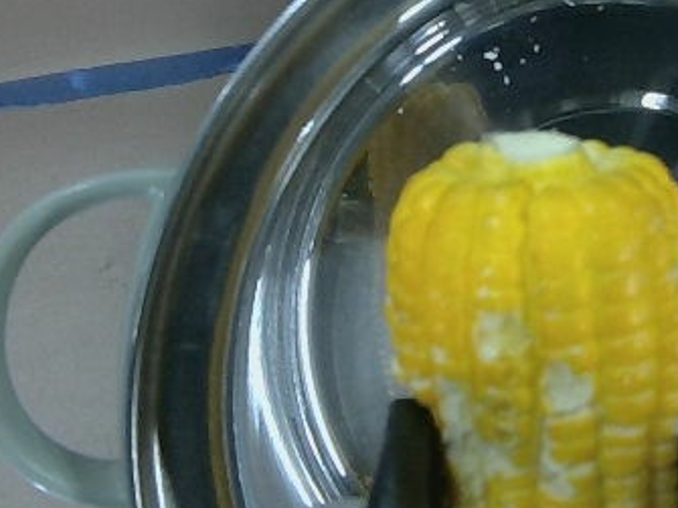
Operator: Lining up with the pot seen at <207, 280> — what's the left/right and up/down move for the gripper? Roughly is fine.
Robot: left by 0.07 metres, then up by 0.02 metres
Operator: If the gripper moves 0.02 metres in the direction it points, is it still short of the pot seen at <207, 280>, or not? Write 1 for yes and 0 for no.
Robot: 1
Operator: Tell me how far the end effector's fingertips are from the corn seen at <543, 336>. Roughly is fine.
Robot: 0.03 metres
